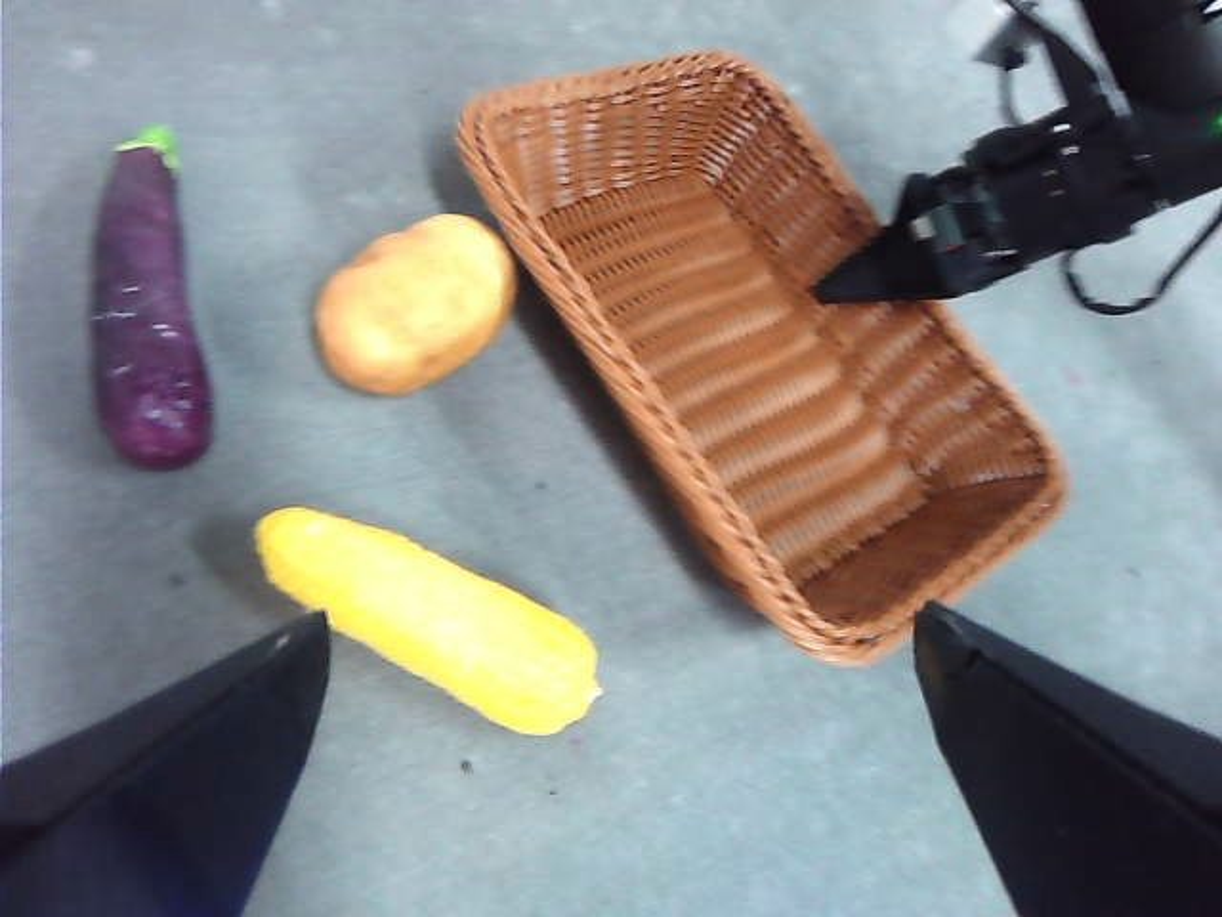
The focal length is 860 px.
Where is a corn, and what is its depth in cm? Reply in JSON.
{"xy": [428, 619], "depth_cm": 30.7}
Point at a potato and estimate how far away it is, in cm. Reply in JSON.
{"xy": [413, 300], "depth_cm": 34.7}
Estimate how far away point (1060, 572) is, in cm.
48.0
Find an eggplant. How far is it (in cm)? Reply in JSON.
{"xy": [147, 304], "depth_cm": 32.5}
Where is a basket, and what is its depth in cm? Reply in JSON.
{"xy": [764, 344], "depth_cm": 47.3}
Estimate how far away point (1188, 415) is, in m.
0.59
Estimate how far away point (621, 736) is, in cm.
35.1
